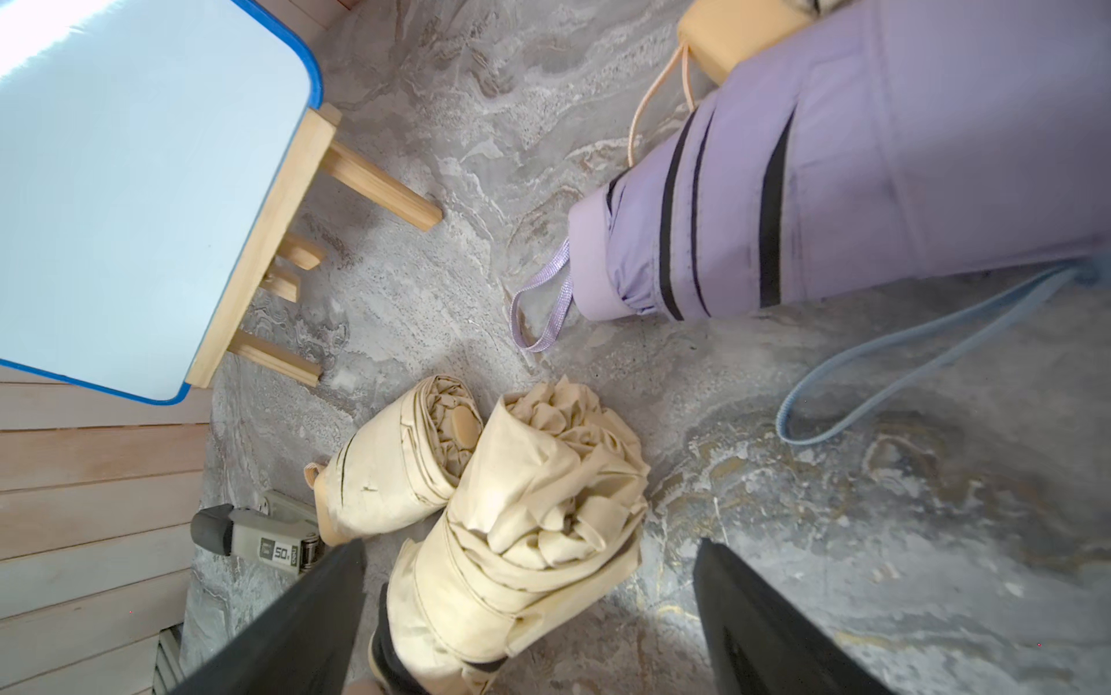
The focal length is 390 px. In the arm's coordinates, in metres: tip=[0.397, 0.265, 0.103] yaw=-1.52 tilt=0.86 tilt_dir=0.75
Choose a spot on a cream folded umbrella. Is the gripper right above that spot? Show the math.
Cream folded umbrella: pixel (541, 469)
Going straight down, the gripper lands at: (601, 530)
Error right in the picture ~ -0.018 m
Error up in the picture ~ 0.017 m
Picture right, in the arm's axes = (cos(yaw), sin(yaw)) = (cos(-1.52), sin(-1.52)) = (0.051, -0.999)
Picture up, in the arm's axes = (-sin(yaw), cos(yaw)) = (0.999, 0.051)
Move = error right * picture right + error up * picture up = -0.018 * (0.051, -0.999) + 0.017 * (0.999, 0.051) = (0.016, 0.019) m
Goal = tip + move = (0.397, 0.265) + (0.016, 0.019) = (0.413, 0.284) m
Length of the move = sqrt(0.016**2 + 0.019**2) = 0.025 m
Lined up (within 0.02 m)? 0.025 >= 0.02, so no
